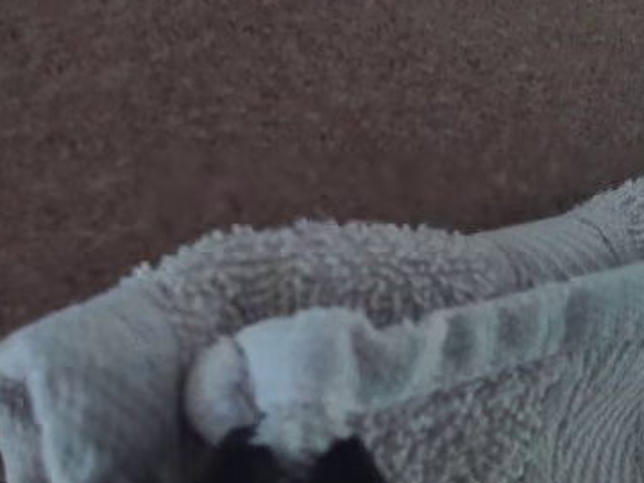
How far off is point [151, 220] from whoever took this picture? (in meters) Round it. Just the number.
0.13

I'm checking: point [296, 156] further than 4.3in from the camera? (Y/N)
Y.

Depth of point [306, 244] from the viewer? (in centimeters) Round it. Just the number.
12

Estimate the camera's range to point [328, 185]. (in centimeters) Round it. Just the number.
14

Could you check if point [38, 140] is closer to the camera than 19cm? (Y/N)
Y.

